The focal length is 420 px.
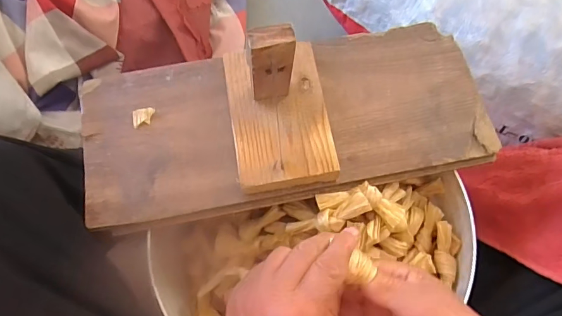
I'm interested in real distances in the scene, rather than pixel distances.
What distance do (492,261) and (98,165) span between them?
1.340ft

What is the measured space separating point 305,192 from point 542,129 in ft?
1.194

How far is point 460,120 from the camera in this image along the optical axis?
1.357 ft

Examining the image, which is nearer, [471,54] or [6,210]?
[6,210]

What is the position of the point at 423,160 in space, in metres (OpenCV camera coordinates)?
(0.134, 0.003, 0.400)

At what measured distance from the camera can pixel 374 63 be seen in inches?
17.13

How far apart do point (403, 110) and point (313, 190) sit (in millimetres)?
121

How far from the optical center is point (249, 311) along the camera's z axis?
0.897 feet

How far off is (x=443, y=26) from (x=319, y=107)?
0.965ft

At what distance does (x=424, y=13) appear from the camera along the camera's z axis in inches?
23.46

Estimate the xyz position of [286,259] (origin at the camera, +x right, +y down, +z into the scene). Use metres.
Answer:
(0.004, 0.071, 0.295)

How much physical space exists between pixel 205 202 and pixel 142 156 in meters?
0.076

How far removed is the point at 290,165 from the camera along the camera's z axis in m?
0.374

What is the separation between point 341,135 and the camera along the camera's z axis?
40.7cm

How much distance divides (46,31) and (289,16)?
43.7 cm

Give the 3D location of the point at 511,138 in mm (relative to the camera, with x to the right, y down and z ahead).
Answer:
(323, -27, 598)

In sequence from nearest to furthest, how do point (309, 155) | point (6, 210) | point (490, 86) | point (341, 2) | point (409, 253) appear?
point (6, 210) < point (309, 155) < point (409, 253) < point (490, 86) < point (341, 2)

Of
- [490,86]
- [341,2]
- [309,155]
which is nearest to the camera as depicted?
[309,155]

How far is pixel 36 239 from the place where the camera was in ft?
0.958

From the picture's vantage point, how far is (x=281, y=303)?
0.867 ft

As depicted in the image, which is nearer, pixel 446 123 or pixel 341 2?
pixel 446 123

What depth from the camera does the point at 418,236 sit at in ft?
1.382

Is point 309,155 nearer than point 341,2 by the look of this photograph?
Yes
